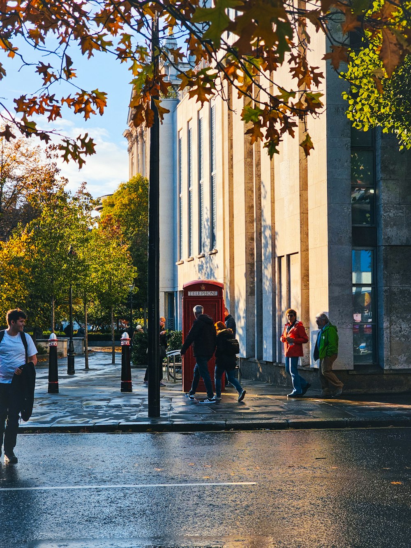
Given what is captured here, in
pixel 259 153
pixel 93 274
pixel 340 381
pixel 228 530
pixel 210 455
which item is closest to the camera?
pixel 228 530

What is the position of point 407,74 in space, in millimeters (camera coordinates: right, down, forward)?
(3655, -3607, 12922)

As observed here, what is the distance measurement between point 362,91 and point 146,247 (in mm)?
46683

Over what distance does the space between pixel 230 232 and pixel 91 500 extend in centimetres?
1832

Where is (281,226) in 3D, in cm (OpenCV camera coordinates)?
(200, -125, 1886)

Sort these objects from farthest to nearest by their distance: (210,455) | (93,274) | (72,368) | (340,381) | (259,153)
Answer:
1. (93,274)
2. (72,368)
3. (259,153)
4. (340,381)
5. (210,455)

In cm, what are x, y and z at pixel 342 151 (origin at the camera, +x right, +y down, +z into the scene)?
(300, -267, 1566)

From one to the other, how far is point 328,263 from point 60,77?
10024 millimetres

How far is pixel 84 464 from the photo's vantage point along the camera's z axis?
8.59m

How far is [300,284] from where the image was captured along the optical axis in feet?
56.4

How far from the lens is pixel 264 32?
3504 millimetres

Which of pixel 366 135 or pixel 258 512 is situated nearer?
pixel 258 512

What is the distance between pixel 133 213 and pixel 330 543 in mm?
54447

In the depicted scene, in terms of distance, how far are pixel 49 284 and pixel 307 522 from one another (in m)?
29.4

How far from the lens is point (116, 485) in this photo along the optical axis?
24.4 ft

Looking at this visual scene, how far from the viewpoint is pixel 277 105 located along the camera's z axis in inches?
229

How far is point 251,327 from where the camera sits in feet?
72.9

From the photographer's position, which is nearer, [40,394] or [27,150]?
[40,394]

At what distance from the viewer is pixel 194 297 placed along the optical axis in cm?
1633

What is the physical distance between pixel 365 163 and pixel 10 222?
29236mm

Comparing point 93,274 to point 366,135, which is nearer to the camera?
point 366,135

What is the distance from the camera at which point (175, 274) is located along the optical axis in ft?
128

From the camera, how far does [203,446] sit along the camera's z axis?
9.81 m
